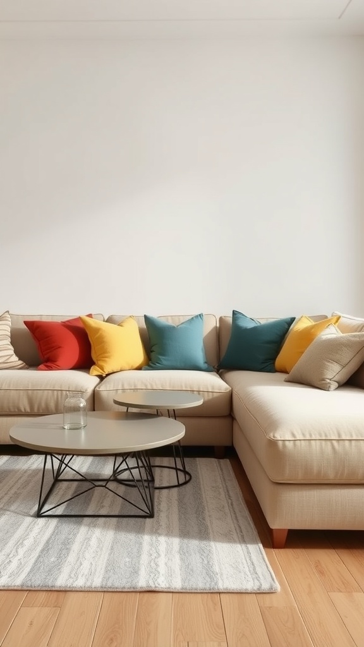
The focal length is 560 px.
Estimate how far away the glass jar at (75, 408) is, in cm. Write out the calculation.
Edge pixels: (75, 392), (74, 429)
True span ~ 17.1 cm
Span in pixels = sqrt((75 - 74)**2 + (429 - 392)**2) = 37 px
Depth = focal length * true span / span in pixels = 560 * 17.1 / 37 = 258.8 cm
